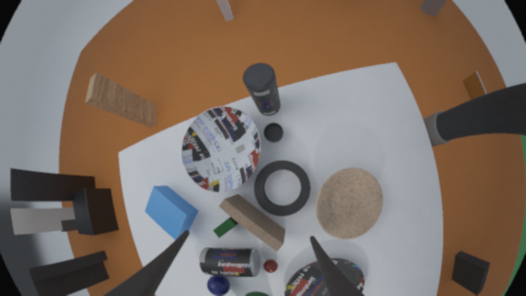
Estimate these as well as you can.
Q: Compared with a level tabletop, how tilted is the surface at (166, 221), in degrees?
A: About 0 degrees
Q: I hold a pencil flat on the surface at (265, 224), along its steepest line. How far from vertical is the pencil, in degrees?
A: About 0 degrees
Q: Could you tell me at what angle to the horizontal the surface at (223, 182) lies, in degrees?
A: About 45 degrees
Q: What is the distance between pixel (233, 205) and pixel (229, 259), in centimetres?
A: About 12.3 cm
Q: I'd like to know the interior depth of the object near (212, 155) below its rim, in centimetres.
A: About 4.7 cm
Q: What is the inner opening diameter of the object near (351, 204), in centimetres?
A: About 13.8 cm
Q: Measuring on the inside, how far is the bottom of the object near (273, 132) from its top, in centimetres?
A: About 1.6 cm
